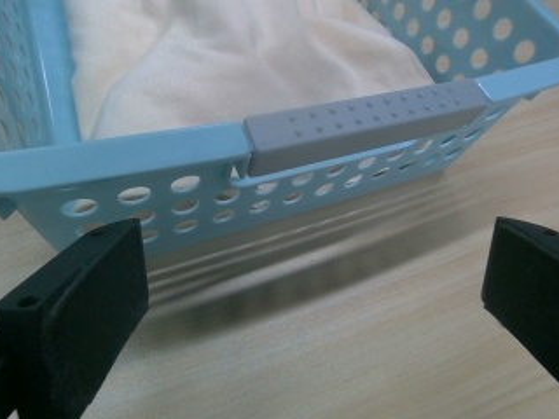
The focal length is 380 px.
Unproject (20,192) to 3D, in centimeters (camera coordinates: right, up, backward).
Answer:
(-5.3, 0.3, -7.6)

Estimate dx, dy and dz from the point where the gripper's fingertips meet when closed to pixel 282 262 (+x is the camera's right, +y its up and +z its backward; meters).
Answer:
(-0.007, -0.016, -0.056)

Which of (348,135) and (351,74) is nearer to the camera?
(348,135)

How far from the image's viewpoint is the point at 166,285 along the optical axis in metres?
0.15

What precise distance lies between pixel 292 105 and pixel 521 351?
0.15 meters

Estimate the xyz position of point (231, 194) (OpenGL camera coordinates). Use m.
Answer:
(-0.018, 0.005, -0.140)

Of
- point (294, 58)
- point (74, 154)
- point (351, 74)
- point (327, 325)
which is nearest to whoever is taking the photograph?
point (74, 154)

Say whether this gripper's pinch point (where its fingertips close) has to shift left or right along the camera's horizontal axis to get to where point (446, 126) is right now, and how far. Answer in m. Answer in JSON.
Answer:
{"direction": "right", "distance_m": 0.044}

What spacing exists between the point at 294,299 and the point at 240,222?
40mm

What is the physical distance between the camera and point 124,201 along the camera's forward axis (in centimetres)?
11.4

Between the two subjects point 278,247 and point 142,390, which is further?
point 278,247

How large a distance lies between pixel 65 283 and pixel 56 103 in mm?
155

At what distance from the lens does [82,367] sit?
6.6cm

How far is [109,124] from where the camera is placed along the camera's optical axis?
0.15m

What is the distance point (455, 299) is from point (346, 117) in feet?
0.39

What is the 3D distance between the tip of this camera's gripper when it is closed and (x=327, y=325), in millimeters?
63

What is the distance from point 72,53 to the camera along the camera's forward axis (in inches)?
7.48

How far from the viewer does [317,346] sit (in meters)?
0.15

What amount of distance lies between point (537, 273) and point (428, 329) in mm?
99

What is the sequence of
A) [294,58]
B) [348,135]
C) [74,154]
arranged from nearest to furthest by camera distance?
[74,154], [348,135], [294,58]

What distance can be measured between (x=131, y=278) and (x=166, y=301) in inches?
2.88

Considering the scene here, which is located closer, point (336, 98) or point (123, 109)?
point (123, 109)

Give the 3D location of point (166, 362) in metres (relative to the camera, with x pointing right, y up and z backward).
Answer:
(-0.042, -0.057, -0.141)

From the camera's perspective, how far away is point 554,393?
16.3 cm

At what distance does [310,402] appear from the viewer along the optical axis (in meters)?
0.14

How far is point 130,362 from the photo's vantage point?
0.14m

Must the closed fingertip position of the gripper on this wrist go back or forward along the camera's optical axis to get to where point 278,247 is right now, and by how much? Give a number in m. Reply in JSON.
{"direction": "forward", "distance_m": 0.060}
